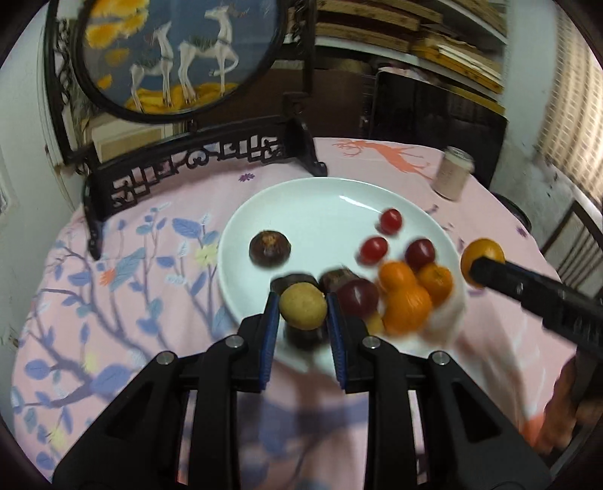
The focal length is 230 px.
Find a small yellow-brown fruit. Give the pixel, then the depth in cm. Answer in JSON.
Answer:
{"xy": [302, 307], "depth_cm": 11.2}

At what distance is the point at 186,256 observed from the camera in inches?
9.18

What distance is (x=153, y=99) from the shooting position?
213 millimetres

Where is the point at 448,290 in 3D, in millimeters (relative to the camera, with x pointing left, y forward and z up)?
(-139, 183, -49)

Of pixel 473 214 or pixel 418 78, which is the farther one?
pixel 418 78

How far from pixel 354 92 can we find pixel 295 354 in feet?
3.574

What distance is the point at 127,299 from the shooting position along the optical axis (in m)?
0.187

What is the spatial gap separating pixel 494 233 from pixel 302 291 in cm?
38.5

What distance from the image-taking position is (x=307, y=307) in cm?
11.2

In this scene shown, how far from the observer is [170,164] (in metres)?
0.290

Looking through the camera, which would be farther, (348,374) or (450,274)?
(450,274)

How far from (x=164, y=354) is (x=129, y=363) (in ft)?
0.479

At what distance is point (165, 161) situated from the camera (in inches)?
11.11

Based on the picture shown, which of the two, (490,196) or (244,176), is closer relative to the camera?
(244,176)

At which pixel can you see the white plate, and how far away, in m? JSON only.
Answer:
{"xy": [320, 219], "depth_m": 0.286}

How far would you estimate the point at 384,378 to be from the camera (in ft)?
0.196

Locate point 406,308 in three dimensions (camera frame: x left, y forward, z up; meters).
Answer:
(-0.079, 0.157, -0.053)

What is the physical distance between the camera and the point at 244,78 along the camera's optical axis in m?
0.271

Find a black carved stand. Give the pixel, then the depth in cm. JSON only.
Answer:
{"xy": [196, 162], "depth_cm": 31.5}

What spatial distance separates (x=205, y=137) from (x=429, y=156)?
529 mm
